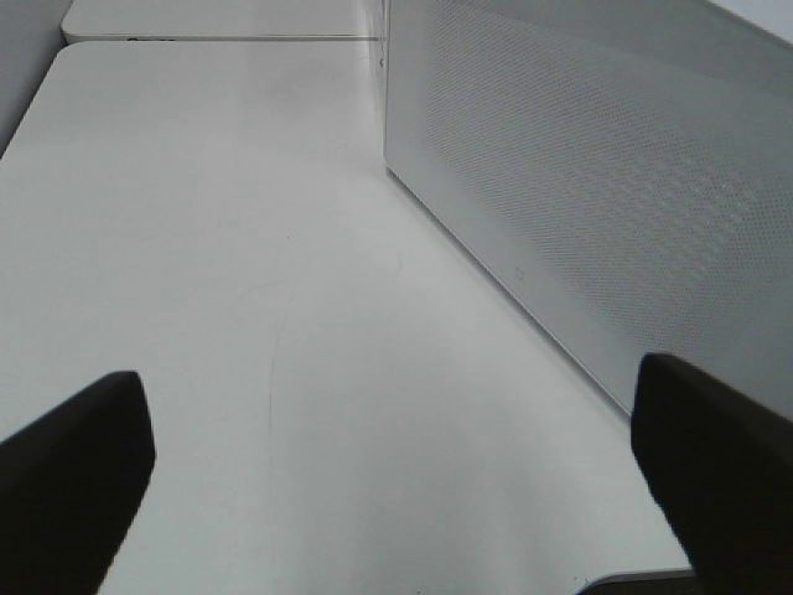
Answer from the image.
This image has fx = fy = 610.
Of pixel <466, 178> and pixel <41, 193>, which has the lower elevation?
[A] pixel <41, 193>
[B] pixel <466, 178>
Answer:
A
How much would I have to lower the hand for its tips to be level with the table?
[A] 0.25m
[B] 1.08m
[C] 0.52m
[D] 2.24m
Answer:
A
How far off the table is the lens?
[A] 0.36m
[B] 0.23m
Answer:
A
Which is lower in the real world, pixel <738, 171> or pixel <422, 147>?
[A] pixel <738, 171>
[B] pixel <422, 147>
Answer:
B
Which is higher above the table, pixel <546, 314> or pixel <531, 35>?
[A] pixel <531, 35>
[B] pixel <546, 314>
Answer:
A
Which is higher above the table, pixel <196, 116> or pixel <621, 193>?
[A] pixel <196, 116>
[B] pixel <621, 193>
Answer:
B
